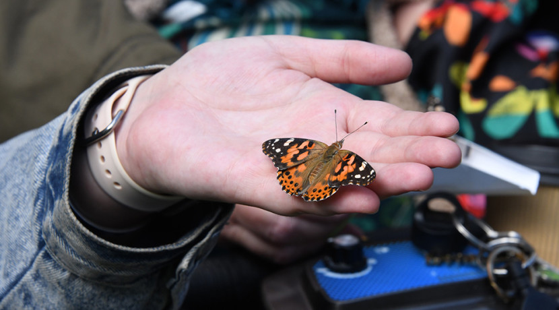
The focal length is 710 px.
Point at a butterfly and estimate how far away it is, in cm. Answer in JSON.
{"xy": [316, 166], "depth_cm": 34.4}
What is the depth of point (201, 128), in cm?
34.9
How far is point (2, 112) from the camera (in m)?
0.469
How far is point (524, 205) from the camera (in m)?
0.499
